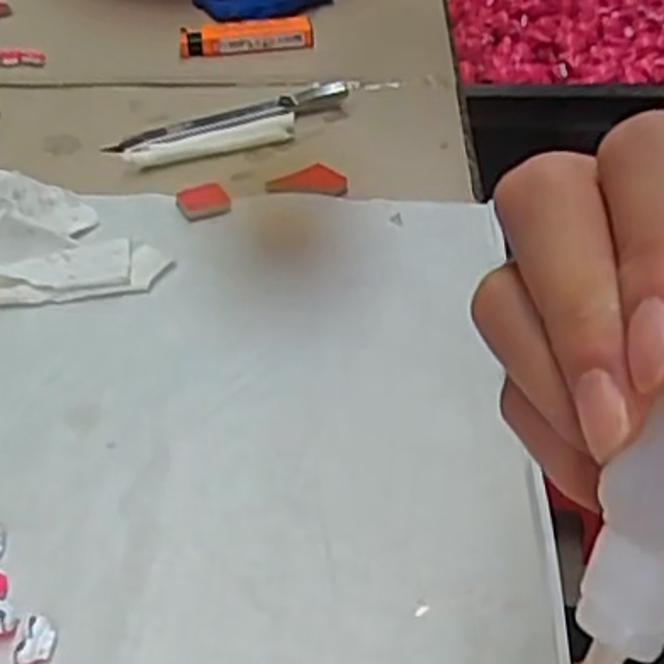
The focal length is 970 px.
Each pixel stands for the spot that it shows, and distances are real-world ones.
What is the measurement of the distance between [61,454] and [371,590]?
0.119 meters

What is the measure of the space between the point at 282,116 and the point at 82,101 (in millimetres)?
117

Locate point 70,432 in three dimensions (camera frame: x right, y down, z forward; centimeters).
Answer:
(-9.2, 3.5, 34.5)

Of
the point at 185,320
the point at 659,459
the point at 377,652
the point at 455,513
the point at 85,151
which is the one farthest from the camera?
the point at 85,151

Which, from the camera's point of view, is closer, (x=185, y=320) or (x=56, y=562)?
(x=56, y=562)

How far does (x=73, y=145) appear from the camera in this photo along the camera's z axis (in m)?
0.501

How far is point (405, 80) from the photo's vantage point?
1.783 ft

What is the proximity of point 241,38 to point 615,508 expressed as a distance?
1.612 feet

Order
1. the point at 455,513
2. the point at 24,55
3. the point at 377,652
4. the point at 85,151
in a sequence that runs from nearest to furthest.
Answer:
1. the point at 377,652
2. the point at 455,513
3. the point at 85,151
4. the point at 24,55

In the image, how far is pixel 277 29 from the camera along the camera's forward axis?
58.5 cm

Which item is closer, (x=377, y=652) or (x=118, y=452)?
(x=377, y=652)

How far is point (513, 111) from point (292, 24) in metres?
0.194

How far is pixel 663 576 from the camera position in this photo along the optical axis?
138 mm

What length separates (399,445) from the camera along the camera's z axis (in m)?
0.331

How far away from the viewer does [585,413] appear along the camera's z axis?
0.486ft

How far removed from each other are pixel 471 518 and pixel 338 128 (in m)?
0.270

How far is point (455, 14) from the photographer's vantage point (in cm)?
94.6

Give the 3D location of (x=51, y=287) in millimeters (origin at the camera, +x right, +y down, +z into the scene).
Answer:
(-116, -18, 403)

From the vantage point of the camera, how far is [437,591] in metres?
0.288

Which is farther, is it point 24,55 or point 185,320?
point 24,55

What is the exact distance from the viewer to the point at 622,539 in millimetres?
141

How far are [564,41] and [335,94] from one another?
1.383ft

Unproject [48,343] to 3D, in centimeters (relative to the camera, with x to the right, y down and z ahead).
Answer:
(-11.1, 0.5, 38.1)
